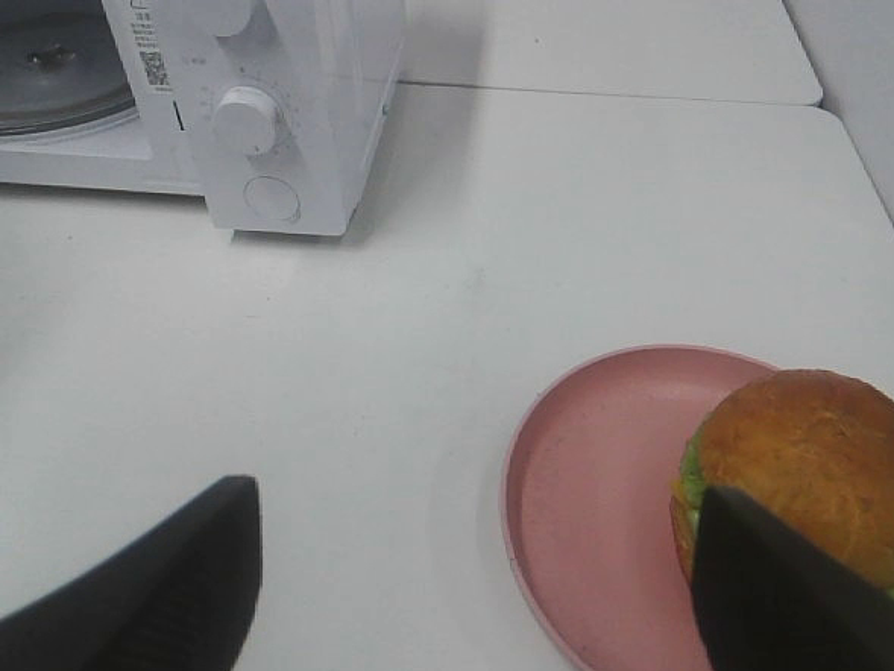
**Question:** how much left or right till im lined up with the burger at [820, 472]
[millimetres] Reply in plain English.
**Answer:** To line the gripper up with the burger at [820, 472], it needs to move 137 millimeters to the right.

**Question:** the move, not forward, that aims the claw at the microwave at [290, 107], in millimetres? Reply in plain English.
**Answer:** Lining up the fingers on the microwave at [290, 107] means moving them 108 millimeters to the left and 39 millimeters up.

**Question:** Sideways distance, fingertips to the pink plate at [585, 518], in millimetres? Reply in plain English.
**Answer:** The arm's lateral step to align the jaws with the pink plate at [585, 518] is 55 millimeters to the right.

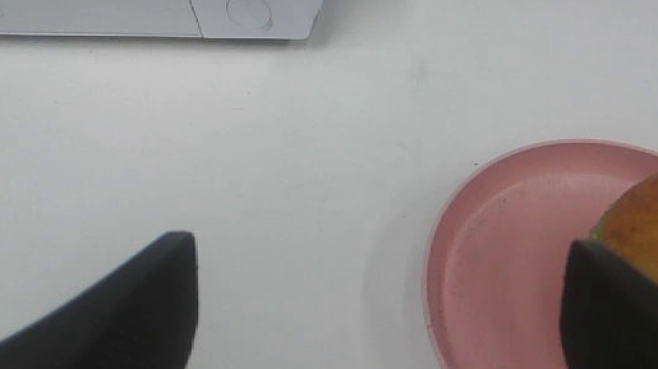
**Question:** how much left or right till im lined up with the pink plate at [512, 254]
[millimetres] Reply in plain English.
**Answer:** To line the gripper up with the pink plate at [512, 254], it needs to move 81 millimeters to the right.

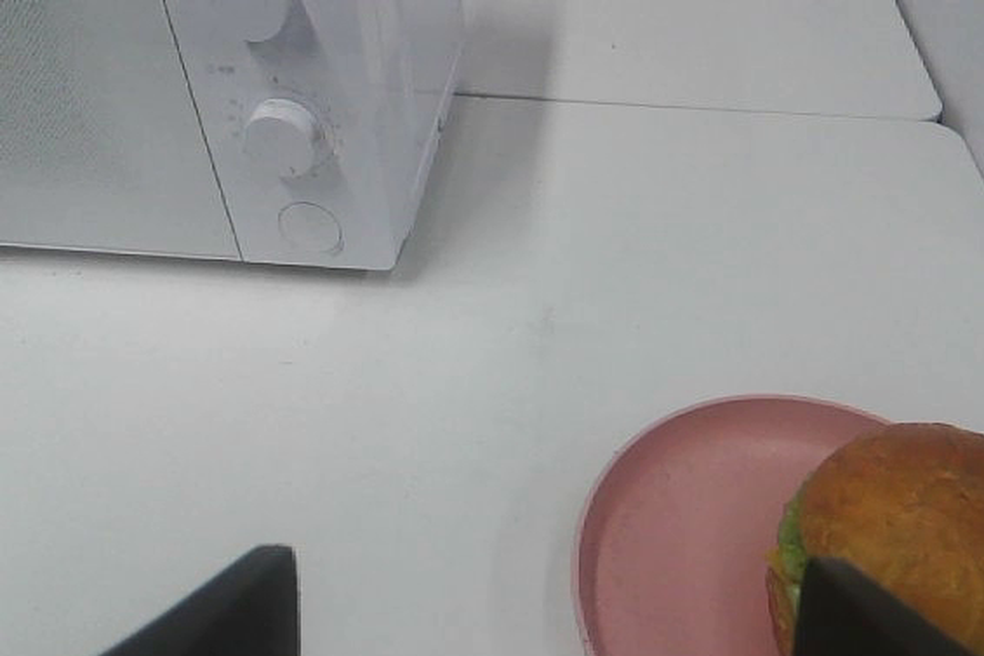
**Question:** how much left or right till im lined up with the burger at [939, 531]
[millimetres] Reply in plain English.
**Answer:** To line the gripper up with the burger at [939, 531], it needs to move 138 millimeters to the right.

